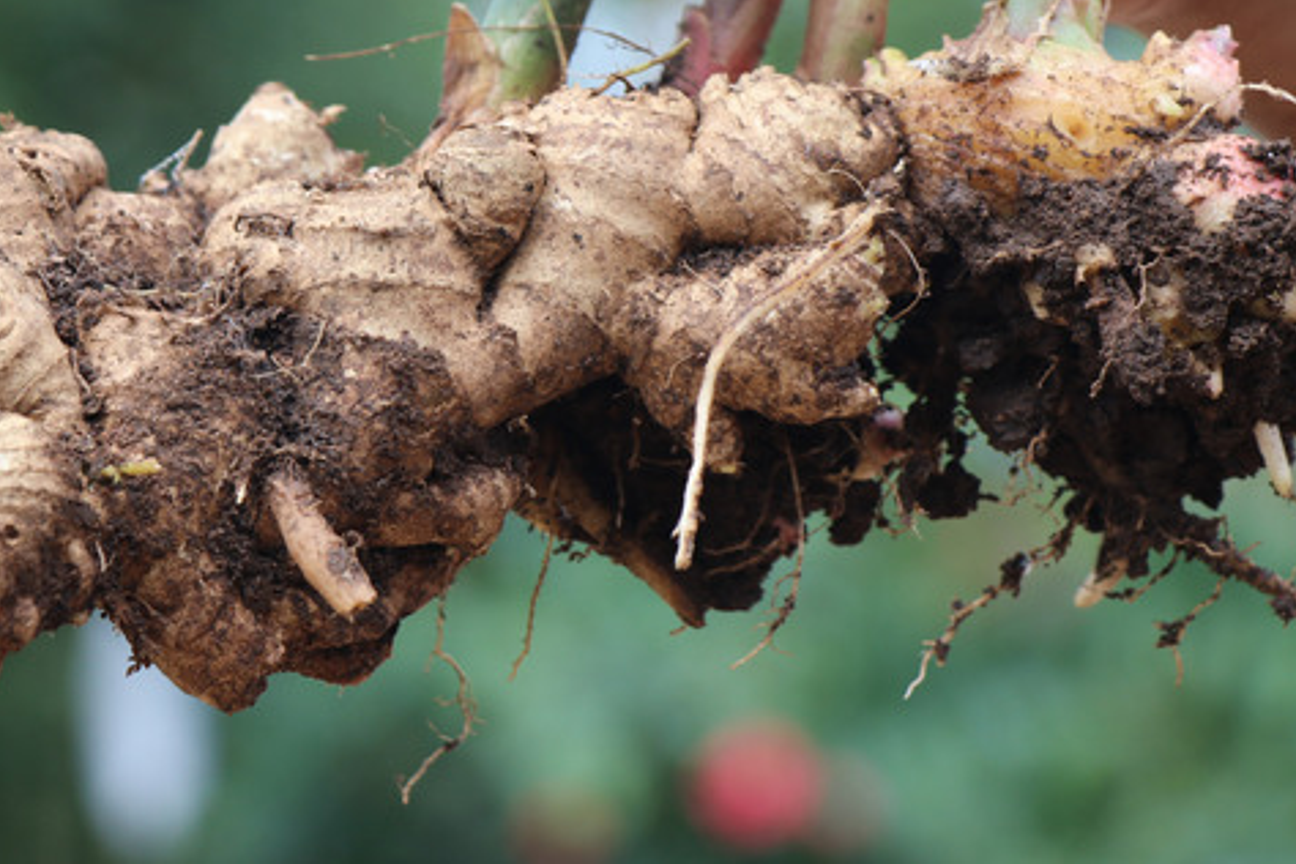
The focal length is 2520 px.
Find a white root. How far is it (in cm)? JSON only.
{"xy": [717, 367], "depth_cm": 33.4}
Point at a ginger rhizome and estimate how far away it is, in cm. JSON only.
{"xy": [589, 337], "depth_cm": 35.0}
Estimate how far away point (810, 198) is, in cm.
34.9
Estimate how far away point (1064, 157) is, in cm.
34.4
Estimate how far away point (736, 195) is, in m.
0.350
